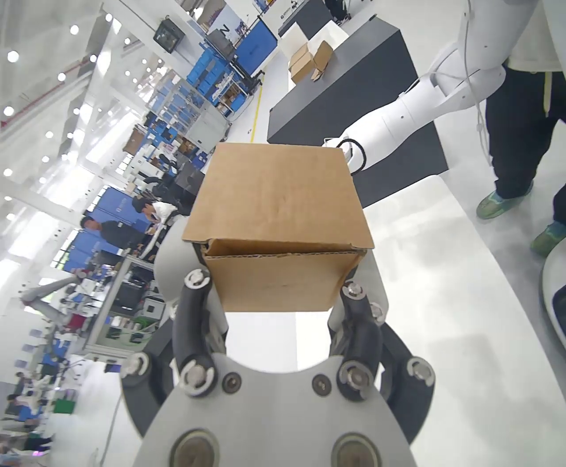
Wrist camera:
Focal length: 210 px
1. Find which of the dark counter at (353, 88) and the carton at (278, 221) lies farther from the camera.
I'd go with the dark counter.
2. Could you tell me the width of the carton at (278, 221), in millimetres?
Around 85 mm across.
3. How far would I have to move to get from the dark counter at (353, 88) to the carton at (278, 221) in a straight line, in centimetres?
Close to 111.7 cm.
